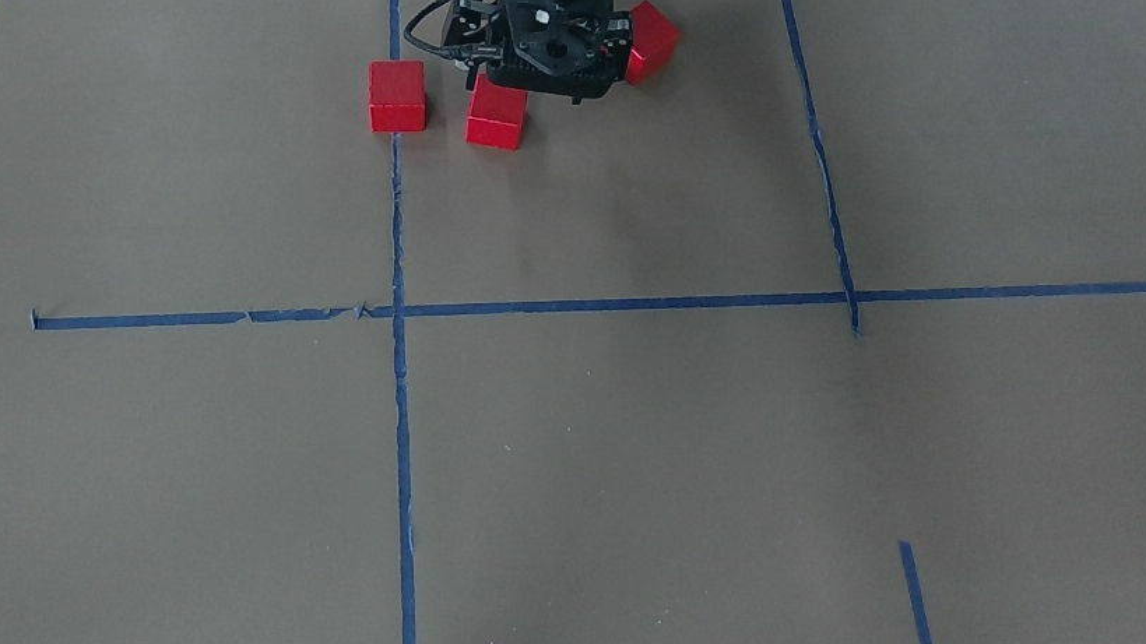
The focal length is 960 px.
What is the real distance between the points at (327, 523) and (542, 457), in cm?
18.0
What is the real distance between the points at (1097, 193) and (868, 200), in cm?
22.8
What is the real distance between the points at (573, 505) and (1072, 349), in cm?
46.5
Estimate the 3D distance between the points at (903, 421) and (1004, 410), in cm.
8.8
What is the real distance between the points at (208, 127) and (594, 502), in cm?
47.7
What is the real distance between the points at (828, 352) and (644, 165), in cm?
23.0
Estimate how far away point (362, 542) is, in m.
0.75
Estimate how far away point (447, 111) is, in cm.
91.5
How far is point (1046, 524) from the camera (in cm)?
78.3
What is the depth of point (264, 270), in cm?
84.4
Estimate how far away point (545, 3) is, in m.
0.66
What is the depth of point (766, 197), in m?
0.89
